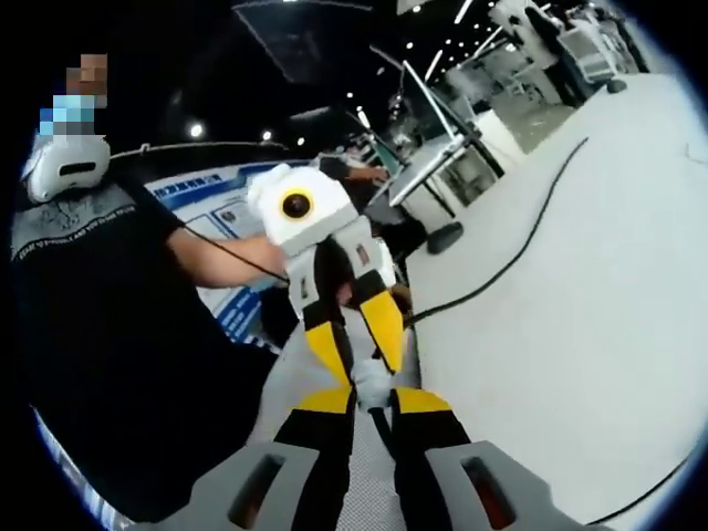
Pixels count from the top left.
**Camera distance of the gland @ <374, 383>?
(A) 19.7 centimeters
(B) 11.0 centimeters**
B

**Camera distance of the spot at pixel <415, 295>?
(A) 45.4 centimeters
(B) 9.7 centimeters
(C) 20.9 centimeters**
A

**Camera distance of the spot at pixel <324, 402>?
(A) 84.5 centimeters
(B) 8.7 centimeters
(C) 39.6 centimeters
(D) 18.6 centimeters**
B

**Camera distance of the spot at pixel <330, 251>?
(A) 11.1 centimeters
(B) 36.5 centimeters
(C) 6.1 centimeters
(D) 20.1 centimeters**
D

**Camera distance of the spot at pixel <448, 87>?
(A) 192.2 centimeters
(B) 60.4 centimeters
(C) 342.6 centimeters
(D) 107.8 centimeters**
C

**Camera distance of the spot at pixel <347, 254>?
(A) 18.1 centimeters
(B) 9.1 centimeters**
A

